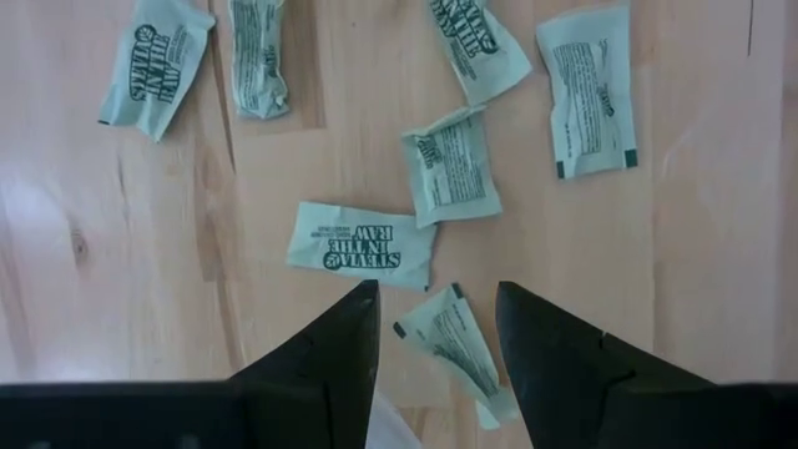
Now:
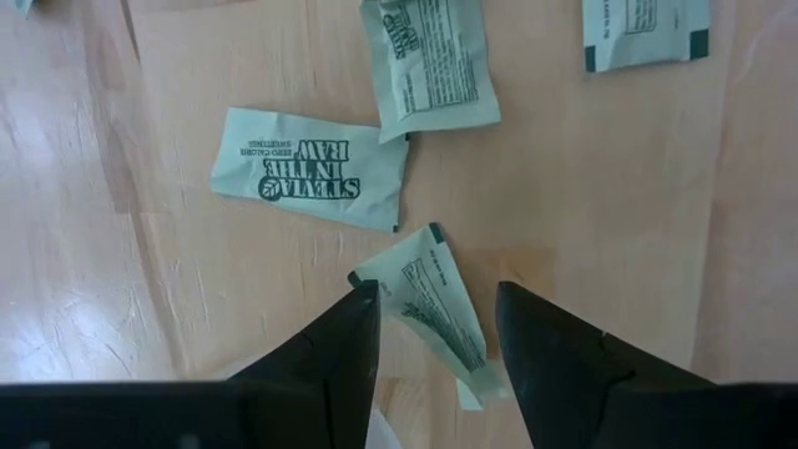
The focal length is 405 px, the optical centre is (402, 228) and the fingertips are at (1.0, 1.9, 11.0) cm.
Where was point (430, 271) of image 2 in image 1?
[453, 320]
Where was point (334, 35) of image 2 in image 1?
[381, 152]
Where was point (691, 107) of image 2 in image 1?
[631, 199]
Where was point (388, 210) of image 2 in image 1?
[421, 274]
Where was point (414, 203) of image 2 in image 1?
[440, 270]
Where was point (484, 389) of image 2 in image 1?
[499, 411]
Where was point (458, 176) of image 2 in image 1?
[473, 251]
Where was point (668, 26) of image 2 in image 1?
[610, 148]
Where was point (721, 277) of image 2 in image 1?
[666, 318]
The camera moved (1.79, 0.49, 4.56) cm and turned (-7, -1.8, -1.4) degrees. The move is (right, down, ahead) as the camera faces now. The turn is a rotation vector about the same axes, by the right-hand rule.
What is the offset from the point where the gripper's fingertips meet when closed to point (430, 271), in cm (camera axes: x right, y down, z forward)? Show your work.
In image 1: (453, 320)
Lens distortion: small
Without the rotation = (453, 320) rotated by (7, 1.8, 1.4) degrees = (463, 271)
Disparity in x = 463 - 430 = 33 px
Pixels from centre = 463 - 402 = 61 px
Depth = (focal length * move right - pixels from centre * move ahead) / disparity = (405 * 1.79 - 61 * 4.56) / 33 = (724.95 - 278.16) / 33 = 446.79 / 33 = 13.5 cm
Right of the camera = (x - centre x) * depth / focal length = (430 - 402) * 13.5 / 405 = 0.9 cm
Down from the camera = (y - centre y) * depth / focal length = (271 - 228) * 13.5 / 405 = 1.4 cm
From the fingertips = (right, down, depth) - fingertips = (0.9, 1.4, 13.5) - (1.0, 1.9, 11.0) = (-0.1, -0.5, 2.5) cm
If I closed now, would that point be between the fingertips? no
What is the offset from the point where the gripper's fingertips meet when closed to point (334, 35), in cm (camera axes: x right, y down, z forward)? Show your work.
In image 1: (381, 152)
Lens distortion: small
Without the rotation = (381, 152) rotated by (7, 1.8, 1.4) degrees = (396, 99)
Disparity in y = 99 - 35 = 64 px
Pixels from centre = 99 - 228 = -129 px
Depth = (focal length * move down - pixels from centre * move ahead) / disparity = (405 * 0.49 - (-129) * 4.56) / 64 = (198.45 - (-588.24)) / 64 = 786.69 / 64 = 12.3 cm
Right of the camera = (x - centre x) * depth / focal length = (334 - 402) * 12.3 / 405 = -2.1 cm
Down from the camera = (y - centre y) * depth / focal length = (35 - 228) * 12.3 / 405 = -5.9 cm
From the fingertips = (right, down, depth) - fingertips = (-2.1, -5.9, 12.3) - (1.0, 1.9, 11.0) = (-3.1, -7.8, 1.3) cm
If I closed now, would that point be between the fingertips? no
